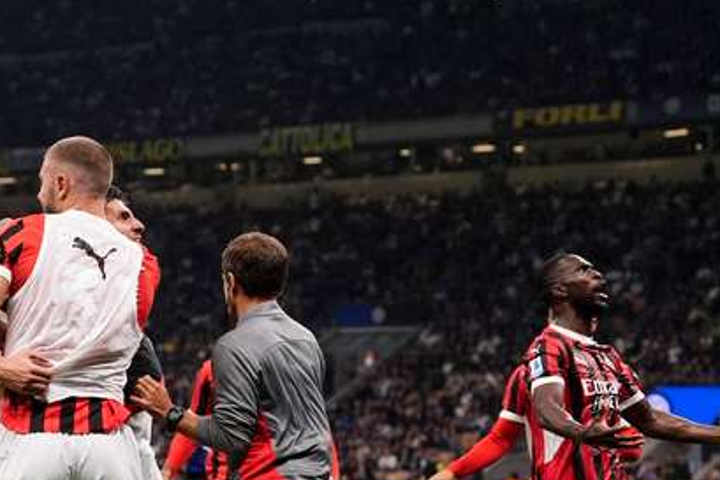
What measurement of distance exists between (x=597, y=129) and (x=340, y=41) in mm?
12688

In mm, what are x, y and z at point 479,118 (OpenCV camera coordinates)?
(3596, -3646, 62545)

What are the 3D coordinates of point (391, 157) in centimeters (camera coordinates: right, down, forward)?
(105, -276, 6935)

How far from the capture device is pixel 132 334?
8.13 meters

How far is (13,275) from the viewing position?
7966 millimetres

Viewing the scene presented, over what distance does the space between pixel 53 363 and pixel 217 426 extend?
0.80 meters

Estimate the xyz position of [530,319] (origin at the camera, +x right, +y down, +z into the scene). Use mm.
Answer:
(4637, 2157, 56189)

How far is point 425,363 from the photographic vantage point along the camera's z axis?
55887 mm

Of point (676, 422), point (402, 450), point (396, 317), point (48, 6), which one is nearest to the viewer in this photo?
point (676, 422)

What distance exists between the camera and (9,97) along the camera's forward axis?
73.7 meters

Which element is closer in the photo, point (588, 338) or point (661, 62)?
point (588, 338)

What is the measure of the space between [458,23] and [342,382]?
14685 millimetres

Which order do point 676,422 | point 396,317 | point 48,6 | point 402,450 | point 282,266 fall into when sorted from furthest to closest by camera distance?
1. point 48,6
2. point 396,317
3. point 402,450
4. point 676,422
5. point 282,266

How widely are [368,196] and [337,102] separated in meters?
4.13

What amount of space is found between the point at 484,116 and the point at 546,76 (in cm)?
246

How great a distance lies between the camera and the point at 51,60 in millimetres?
74719

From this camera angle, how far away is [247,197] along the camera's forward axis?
71.5m

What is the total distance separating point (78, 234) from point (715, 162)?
184 feet

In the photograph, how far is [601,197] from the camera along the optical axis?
6208 cm

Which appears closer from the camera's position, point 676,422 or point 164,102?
point 676,422

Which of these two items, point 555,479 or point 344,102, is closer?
point 555,479

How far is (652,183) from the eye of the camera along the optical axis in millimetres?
62228

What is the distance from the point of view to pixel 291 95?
2675 inches
